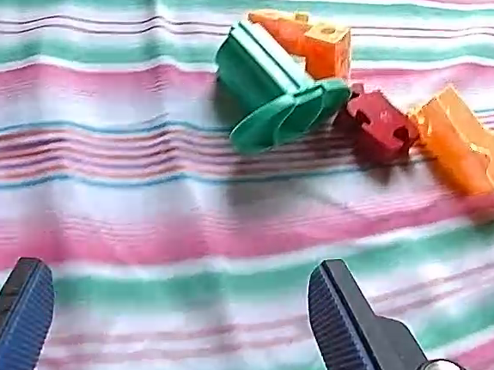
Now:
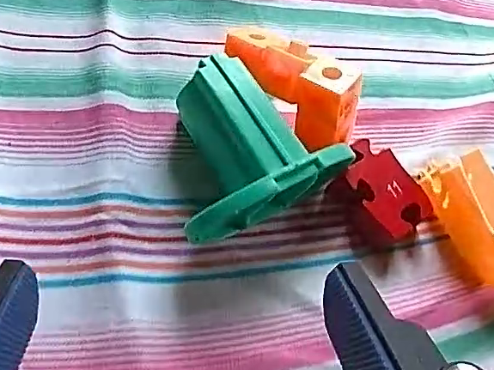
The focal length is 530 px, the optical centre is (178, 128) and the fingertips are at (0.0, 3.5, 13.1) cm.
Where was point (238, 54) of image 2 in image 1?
[258, 22]
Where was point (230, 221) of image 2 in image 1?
[262, 130]
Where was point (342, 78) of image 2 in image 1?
[335, 33]
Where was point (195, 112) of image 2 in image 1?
[228, 61]
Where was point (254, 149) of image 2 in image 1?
[274, 78]
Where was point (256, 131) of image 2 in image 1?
[274, 67]
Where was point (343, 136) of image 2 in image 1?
[341, 75]
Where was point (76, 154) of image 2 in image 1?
[143, 99]
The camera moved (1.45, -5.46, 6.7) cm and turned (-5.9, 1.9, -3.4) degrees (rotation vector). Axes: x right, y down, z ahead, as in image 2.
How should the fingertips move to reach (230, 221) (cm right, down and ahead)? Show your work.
In image 1: (262, 130)
Lens distortion: small
Without the rotation = (262, 130) rotated by (5.9, -1.9, 3.4) degrees = (246, 80)
Parallax in y = 80 - 221 = -141 px
Pixels from centre = 80 - 128 = -48 px
Depth = (focal length · move down - pixels from centre · move ahead) / parallax = (530 · (-5.46) - (-48) · 6.7) / (-141) = (-2893.8 - (-321.6)) / (-141) = -2572.2 / (-141) = 18.2 cm
Right of the camera = (x - centre x) · depth / focal length = (230 - 178) · 18.2 / 530 = 1.8 cm
Down from the camera = (y - centre y) · depth / focal length = (221 - 128) · 18.2 / 530 = 3.2 cm
From the fingertips = (right, down, depth) - fingertips = (1.8, 3.2, 18.2) - (0.0, 3.5, 13.1) = (1.8, -0.3, 5.1) cm
Would the fingertips close on that exact spot? no
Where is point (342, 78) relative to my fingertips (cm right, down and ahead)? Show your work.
In image 1: (335, 33)
Lens distortion: small
Without the rotation = (335, 33) rotated by (5.9, -1.9, 3.4) degrees = (326, -14)
Parallax in y = -14 - 78 = -92 px
Pixels from centre = -14 - 128 = -142 px
Depth = (focal length · move down - pixels from centre · move ahead) / parallax = (530 · (-5.46) - (-142) · 6.7) / (-92) = (-2893.8 - (-951.4)) / (-92) = -1942.4 / (-92) = 21.1 cm
Right of the camera ≈ 6.8 cm
Down from the camera ≈ -2.1 cm
From the fingertips = (right, down, depth) - fingertips = (6.8, -2.1, 21.1) - (0.0, 3.5, 13.1) = (6.8, -5.6, 8.0) cm
Would the fingertips close on that exact spot? no
